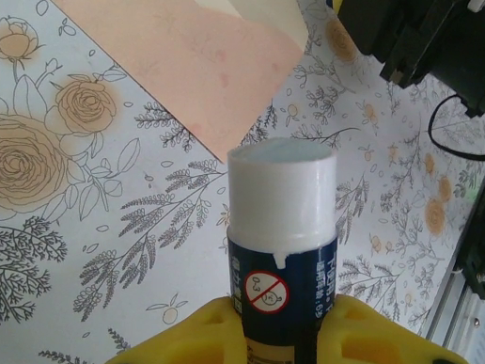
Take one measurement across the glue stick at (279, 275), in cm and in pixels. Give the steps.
Real size ≈ 2.3 cm
Opposite edges: (230, 275), (335, 275)
Apparent size = 335 - 230 = 105 px
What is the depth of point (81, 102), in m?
0.178
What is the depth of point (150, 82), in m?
0.201
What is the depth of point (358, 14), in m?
0.240
